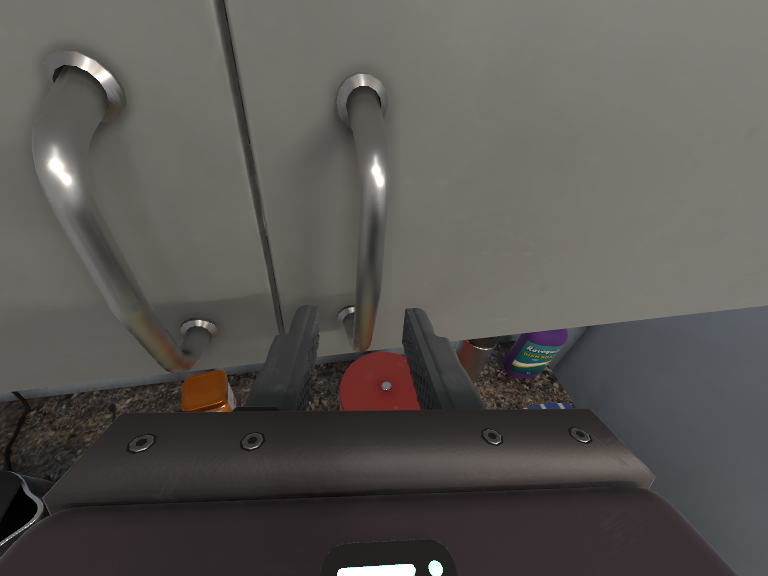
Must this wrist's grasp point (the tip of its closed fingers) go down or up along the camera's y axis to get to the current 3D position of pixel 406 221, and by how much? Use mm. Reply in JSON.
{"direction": "up", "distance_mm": 54}

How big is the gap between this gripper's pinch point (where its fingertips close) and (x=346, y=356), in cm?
68.8

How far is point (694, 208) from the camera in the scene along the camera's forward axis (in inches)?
8.28

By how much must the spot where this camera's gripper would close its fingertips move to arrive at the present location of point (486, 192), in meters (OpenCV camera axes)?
(0.066, -0.069, 0.006)

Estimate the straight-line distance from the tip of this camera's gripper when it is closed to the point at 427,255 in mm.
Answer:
60

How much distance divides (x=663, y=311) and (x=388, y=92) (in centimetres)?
33.3

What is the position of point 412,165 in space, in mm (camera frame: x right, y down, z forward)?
(13, -58, 149)

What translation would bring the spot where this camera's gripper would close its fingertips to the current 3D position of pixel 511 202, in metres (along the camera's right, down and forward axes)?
(0.082, -0.066, 0.014)

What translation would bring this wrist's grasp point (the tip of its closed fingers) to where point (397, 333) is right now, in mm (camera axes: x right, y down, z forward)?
(22, 16, 77)

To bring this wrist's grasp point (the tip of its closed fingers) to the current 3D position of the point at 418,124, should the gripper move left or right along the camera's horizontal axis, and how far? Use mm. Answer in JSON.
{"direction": "right", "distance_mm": 26}

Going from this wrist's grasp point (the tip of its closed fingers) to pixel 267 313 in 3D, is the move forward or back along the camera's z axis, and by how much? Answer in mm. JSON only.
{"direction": "forward", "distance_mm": 34}

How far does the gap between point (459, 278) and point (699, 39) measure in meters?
0.15

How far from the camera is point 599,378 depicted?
0.95m

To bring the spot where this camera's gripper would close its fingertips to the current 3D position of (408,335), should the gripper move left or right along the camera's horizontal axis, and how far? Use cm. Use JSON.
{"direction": "right", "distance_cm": 2.3}

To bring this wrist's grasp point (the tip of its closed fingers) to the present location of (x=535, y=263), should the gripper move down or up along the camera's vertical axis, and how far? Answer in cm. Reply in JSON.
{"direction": "up", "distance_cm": 3.5}

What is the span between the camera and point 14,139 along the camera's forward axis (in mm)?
112

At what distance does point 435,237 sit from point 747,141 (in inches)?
7.30

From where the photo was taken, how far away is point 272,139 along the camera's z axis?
12.9 centimetres

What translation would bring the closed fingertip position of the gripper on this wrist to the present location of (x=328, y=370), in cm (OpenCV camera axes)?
(-13.0, 19.2, 64.5)

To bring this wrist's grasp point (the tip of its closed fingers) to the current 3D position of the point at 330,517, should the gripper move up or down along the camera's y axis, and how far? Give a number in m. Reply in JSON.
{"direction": "down", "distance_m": 0.018}
